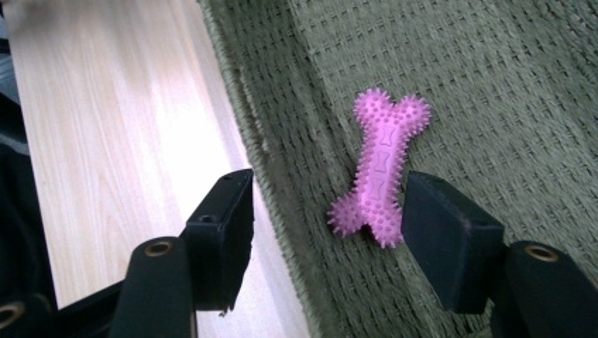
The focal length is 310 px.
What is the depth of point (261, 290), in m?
0.252
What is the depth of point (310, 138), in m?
0.266
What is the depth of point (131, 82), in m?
0.315
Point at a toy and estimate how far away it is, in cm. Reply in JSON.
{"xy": [381, 169], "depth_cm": 22.2}
